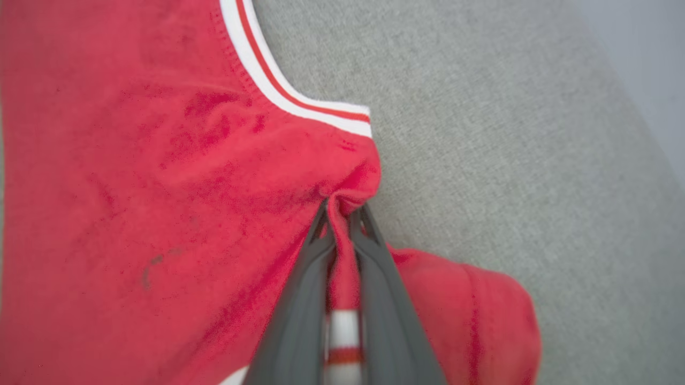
In this picture, how far from the camera is the point at <298, 282>?
A) 7 cm
B) 11 cm
A)

What's the camera depth reading for the point at <426, 84>?
A) 5 cm
B) 8 cm
C) 15 cm
C)

Distance of the point at <635, 166> from the lens?
A) 17 cm
B) 12 cm
C) 6 cm
D) 8 cm
A)

State how much farther from the camera the point at <458, 57> is than the point at <233, 225>.
A) 4 cm
B) 2 cm
C) 1 cm
A)

How far does the camera sit from the point at <259, 155>?
A) 6 cm
B) 11 cm
B)

The point at <436, 166>: more than 20 cm from the lens or not?
A) Yes
B) No
B)

